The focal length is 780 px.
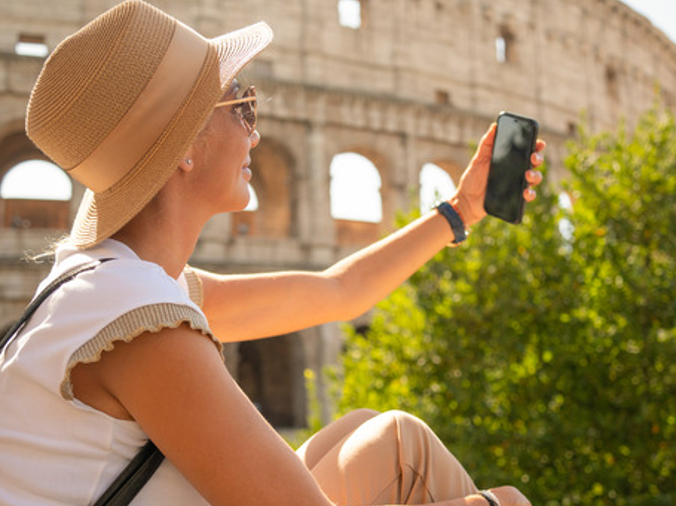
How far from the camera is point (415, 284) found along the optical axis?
22.3 feet

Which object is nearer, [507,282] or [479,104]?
[507,282]

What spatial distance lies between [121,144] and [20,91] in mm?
17231

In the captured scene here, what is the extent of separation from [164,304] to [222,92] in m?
0.48

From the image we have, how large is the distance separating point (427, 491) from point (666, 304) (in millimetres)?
4628

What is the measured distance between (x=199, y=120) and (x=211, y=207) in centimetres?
22

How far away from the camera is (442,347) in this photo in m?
6.44

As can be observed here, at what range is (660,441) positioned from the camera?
5471mm

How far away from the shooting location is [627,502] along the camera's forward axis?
5.29 metres

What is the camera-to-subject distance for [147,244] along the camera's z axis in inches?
61.5

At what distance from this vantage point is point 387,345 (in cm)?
718

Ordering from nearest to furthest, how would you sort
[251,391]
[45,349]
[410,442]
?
[45,349] < [410,442] < [251,391]

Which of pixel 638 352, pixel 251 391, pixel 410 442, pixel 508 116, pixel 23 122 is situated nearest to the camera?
pixel 410 442

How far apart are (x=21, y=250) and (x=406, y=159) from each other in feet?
29.4

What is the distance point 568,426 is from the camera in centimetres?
557

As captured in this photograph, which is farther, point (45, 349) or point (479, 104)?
point (479, 104)

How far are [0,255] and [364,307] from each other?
1556 centimetres

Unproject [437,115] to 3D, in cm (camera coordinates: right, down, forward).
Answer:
(256, -355, 1990)

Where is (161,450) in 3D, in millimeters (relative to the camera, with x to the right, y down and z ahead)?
(-281, 316, 1286)

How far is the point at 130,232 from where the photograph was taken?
5.12 ft

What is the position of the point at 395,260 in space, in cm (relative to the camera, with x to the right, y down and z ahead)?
(18, 2, 247)

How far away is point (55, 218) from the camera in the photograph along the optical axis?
67.8 ft

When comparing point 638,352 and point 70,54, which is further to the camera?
point 638,352
